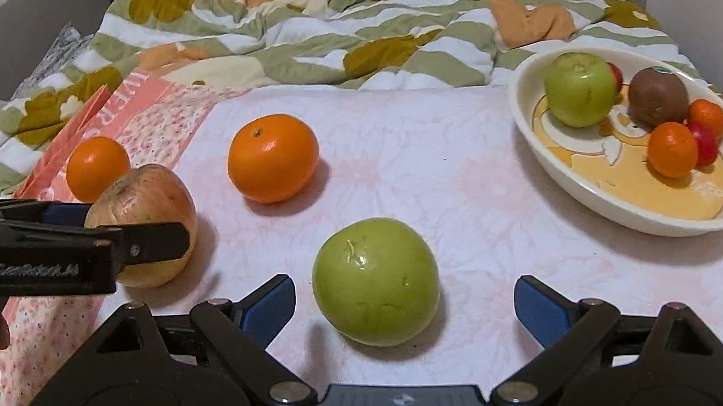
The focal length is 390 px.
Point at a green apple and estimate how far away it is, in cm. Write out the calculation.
Location: (375, 272)
Endpoints: (348, 226), (405, 341)
Size in the image = sqrt((405 - 348)**2 + (341 - 226)**2) = 128 px
Physical size ~ 5.3 cm
Distance = focal length * physical size / size in the image = 390 * 5.3 / 128 = 16.1 cm
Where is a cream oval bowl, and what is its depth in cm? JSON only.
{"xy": [634, 214], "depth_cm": 17.0}
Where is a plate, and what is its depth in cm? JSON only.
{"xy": [600, 167], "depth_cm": 23.2}
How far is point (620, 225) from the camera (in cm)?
20.5
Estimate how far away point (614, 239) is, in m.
0.199
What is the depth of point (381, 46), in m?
0.703
